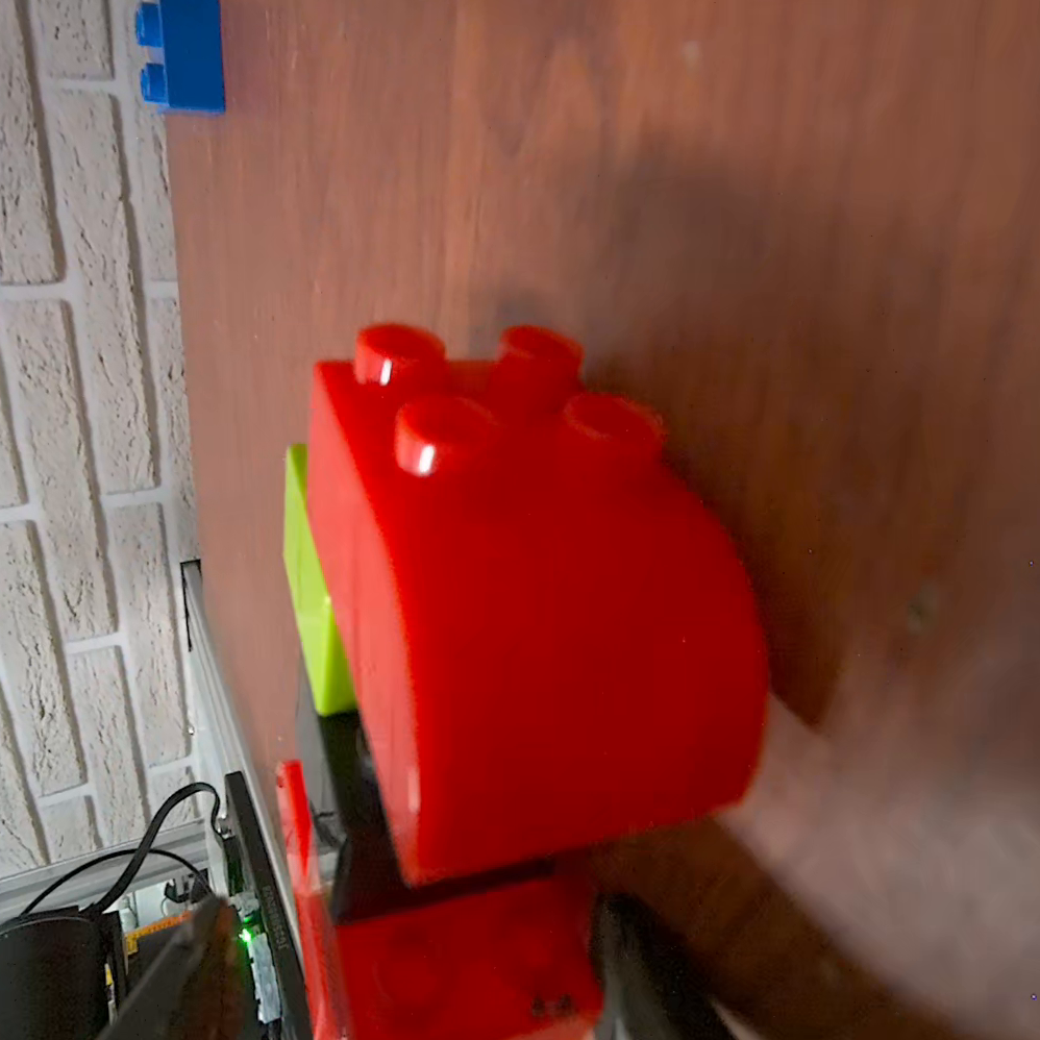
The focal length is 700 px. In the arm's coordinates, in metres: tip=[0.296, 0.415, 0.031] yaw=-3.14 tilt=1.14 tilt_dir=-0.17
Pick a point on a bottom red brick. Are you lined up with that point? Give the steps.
Bottom red brick: at (448, 988)
Going straight down, the gripper lands at: (556, 886)
Error right in the picture ≈ 0.012 m, after correcting for the viewing angle (in raw pixels, the point is left of the landing spot)
Error up in the picture ≈ 0.005 m, after correcting for the viewing angle (in raw pixels, the point is below the landing spot)
Picture right, in the arm's axes = (cos(yaw), sin(yaw)) = (cos(-3.14), sin(-3.14)) = (-1.000, -0.002)
Picture up, in the arm's axes = (-sin(yaw), cos(yaw)) = (0.002, -1.000)
Move = error right * picture right + error up * picture up = 0.012 * (-1.000, -0.002) + 0.005 * (0.002, -1.000) = (-0.012, -0.005) m
Target = tip + move = (0.296, 0.415) + (-0.012, -0.005) = (0.284, 0.410) m
Length of the move = sqrt((-0.012)^2 + (-0.005)^2) = 0.013 m
Lined up (within 0.02 m)? 0.013 < 0.02, so yes
